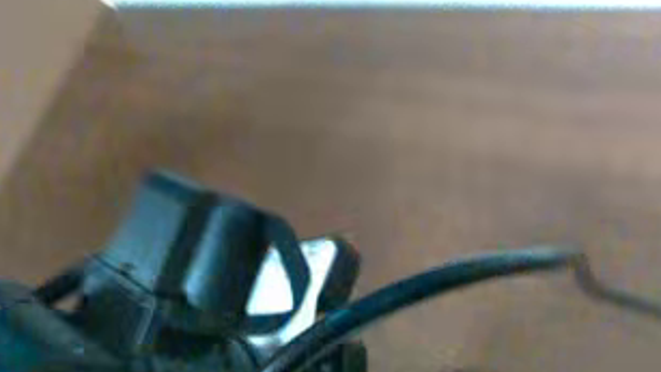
[request] How far is the spot at (67,325) located from the spot at (128,31), in centimetres? Round it.
[reply] 72 centimetres
[request] the depth at the spot at (388,355), in centimetres? Round it.
[reply] 53 centimetres
[request] What depth would a depth sensor at the camera report for the spot at (128,31), in centimetres? Round it.
[reply] 92 centimetres
[request] what is distance of the spot at (519,194) to the camera
In centimetres, please. Round it.
[reply] 55 centimetres
[request] Check whether the distance from the camera to the spot at (132,89) is below 37 centimetres.
[reply] no
[request] The spot at (117,24) is it farther from camera than the spot at (388,155)?
[reply] yes
